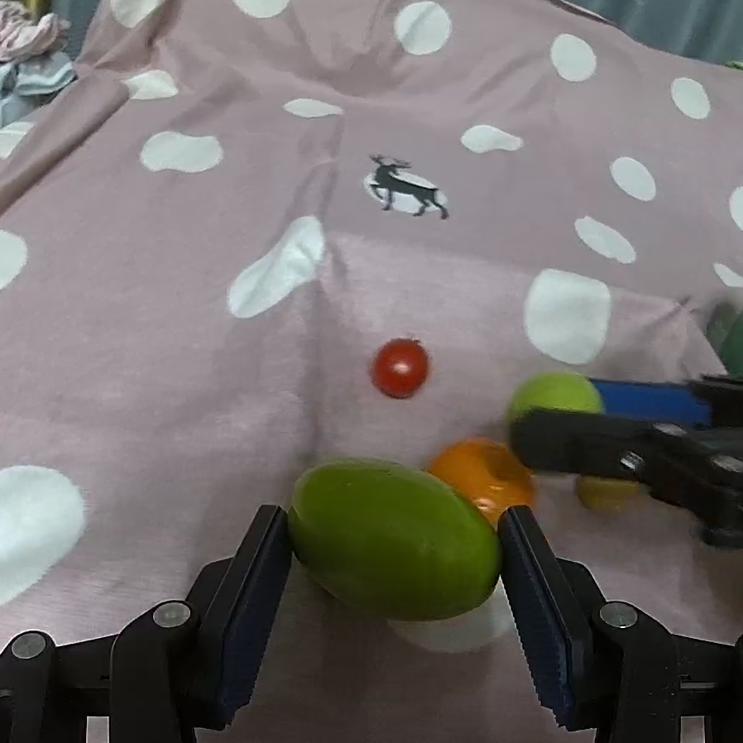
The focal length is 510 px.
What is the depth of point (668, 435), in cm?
11.4
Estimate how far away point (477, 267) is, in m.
0.298
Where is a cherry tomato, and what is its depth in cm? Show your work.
Pixel: (402, 362)
Opposite edges: (400, 338), (400, 398)
Span in pixels = 398 - 338 = 60 px
True span: about 2.8 cm
Depth = focal length * true span / span in pixels = 510 * 2.8 / 60 = 23.8 cm
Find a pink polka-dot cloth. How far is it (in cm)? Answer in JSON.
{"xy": [49, 381], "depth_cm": 19.5}
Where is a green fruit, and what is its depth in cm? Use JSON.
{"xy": [393, 542], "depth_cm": 9.8}
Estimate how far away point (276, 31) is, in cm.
45.9
